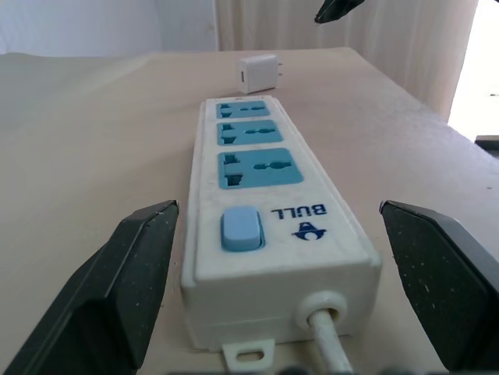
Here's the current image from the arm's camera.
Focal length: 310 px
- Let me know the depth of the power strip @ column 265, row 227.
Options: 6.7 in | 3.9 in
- 3.9 in
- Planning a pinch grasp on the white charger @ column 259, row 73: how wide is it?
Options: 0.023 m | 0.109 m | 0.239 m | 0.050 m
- 0.050 m
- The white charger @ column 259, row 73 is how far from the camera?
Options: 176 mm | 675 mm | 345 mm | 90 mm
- 345 mm
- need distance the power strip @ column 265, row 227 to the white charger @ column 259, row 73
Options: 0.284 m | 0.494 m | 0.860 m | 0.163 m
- 0.284 m
